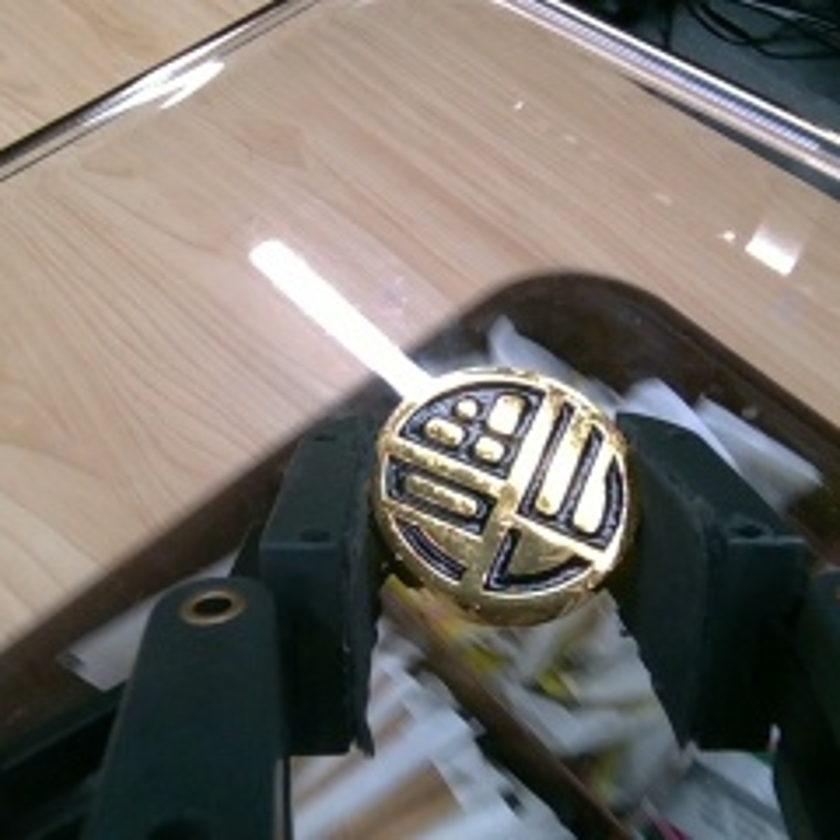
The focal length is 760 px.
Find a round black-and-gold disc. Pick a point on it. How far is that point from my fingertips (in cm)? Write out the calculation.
Where the fingertips would meet: at (488, 478), depth ≈ 11.2 cm
Round black-and-gold disc: at (505, 512), depth ≈ 9.2 cm
Ahead = object depth − fingertip depth = 9.2 − 11.2 = -2.0 cm
Right of the fingertips ≈ 0.0 cm
Down from the fingertips ≈ 0.3 cm
Total distance = √(ahead² + right² + down²) = √((-2.0)² + 0.0² + 0.3²) = 2.0 cm
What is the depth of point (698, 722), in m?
0.08
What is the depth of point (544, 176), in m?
0.37
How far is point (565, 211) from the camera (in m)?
0.36
